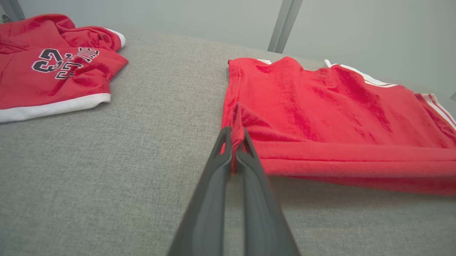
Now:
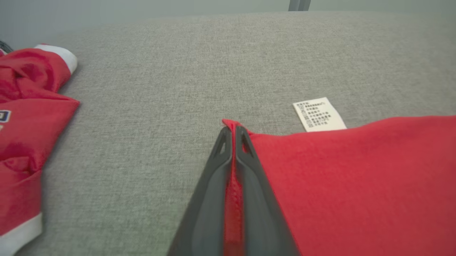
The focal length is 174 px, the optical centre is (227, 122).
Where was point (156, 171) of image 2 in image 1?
[169, 93]
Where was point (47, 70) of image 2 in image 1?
[112, 41]
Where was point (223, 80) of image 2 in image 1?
[209, 69]
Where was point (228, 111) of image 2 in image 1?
[209, 80]
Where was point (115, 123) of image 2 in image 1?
[149, 73]
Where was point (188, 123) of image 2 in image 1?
[188, 81]
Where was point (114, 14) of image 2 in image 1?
[133, 24]
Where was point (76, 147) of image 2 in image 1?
[126, 78]
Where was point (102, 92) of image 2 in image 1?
[140, 60]
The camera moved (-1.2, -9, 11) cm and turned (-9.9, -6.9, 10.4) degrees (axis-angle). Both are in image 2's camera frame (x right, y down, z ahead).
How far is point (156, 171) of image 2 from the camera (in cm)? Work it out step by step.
Match in image 1: (169, 93)
Lens distortion: small
Without the rotation = (169, 93) rotated by (9.9, 6.9, -10.4) degrees = (183, 72)
Disparity in y = 72 − 171 = -99 px
Pixels from centre = 72 − 122 = -50 px
Depth = (focal length × move down − pixels from centre × move ahead) ÷ disparity = (174 × (-9) − (-50) × 11) ÷ (-99) = (-1566 − (-550)) ÷ (-99) = -1016 ÷ (-99) = 10.3 cm
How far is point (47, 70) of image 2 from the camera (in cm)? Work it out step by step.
Match in image 1: (112, 41)
Lens distortion: too large to triangulate
Depth ≈ 13.9 cm
